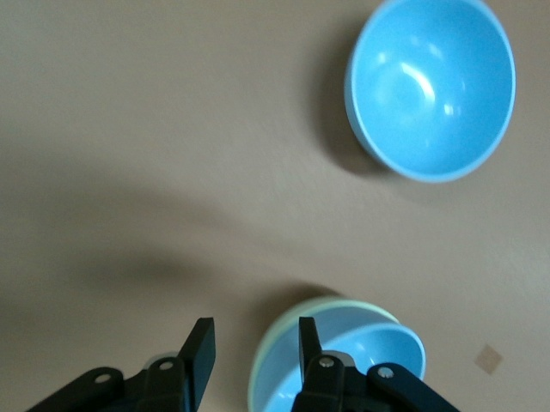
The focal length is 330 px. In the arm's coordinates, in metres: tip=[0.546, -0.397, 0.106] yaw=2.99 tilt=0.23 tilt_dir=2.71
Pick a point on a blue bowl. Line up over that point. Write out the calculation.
Blue bowl: at (378, 356)
Where the gripper would land: (234, 265)
Gap right in the image ~ 0.114 m
Gap up in the image ~ -0.080 m
Image right, in the arm's axes = (cos(yaw), sin(yaw)) = (cos(2.99), sin(2.99)) = (-0.989, 0.151)
Image up, in the arm's axes = (-sin(yaw), cos(yaw)) = (-0.151, -0.989)
Move = gap right * image right + gap up * image up = 0.114 * (-0.989, 0.151) + (-0.080) * (-0.151, -0.989) = (-0.101, 0.096) m
New position = tip + move = (0.546, -0.397) + (-0.101, 0.096) = (0.445, -0.301) m
Distance to move = sqrt((-0.101)**2 + 0.096**2) = 0.139 m
Already lined up (within 0.02 m)? 0.139 >= 0.02, so no
